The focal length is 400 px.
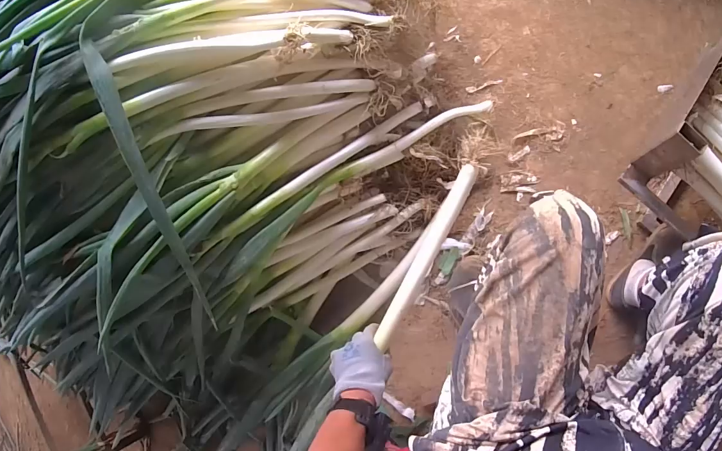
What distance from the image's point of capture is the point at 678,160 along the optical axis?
1.237 feet

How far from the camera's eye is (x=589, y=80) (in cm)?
65.3

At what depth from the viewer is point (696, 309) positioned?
10.38 inches

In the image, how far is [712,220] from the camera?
21.63 inches

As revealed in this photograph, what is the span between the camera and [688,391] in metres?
0.25

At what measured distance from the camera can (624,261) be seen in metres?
0.61
